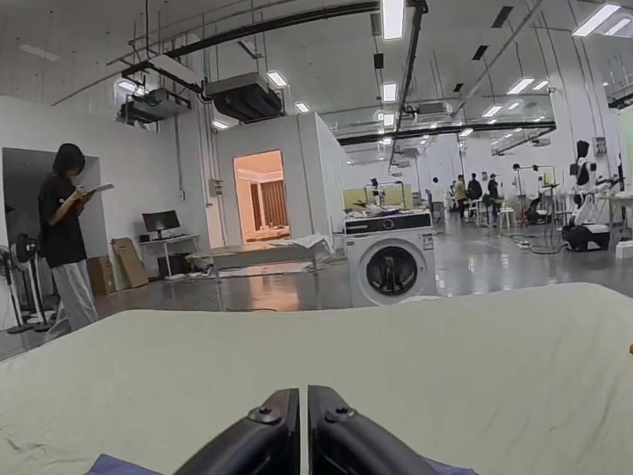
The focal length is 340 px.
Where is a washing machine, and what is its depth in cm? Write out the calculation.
Location: (391, 248)
Opposite edges: (348, 264), (433, 254)
Span in pixels = √((433 − 348)² + (264 − 254)²) = 86 px
True span ≈ 58.6 cm
Distance from the camera = focal length × true span / span in pixels = 340 × 58.6 / 86 = 231.7 cm
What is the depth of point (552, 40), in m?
5.30
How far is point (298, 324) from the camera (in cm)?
112.7
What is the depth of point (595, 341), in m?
0.60
